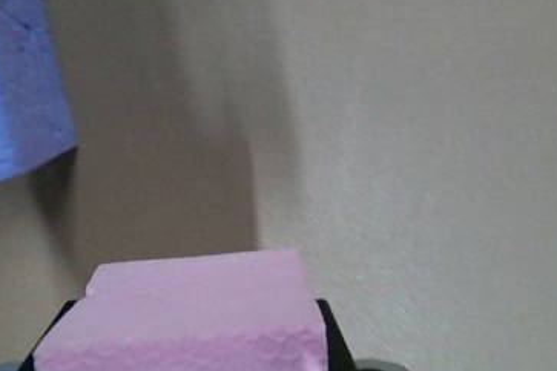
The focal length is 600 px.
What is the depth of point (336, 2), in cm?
20.9
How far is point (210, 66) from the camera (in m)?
0.210
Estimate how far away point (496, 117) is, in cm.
21.5
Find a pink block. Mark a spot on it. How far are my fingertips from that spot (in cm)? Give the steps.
Where the fingertips would meet: pixel (197, 322), depth: about 16.4 cm
Pink block: pixel (187, 365), depth: about 11.7 cm
Forward = object depth - fingertip depth = 11.7 - 16.4 = -4.7 cm
Right of the fingertips: about 0.1 cm
Down from the fingertips: about -0.8 cm
Distance = sqrt(forward^2 + right^2 + down^2) = sqrt((-4.7)^2 + 0.1^2 + (-0.8)^2) = 4.8 cm
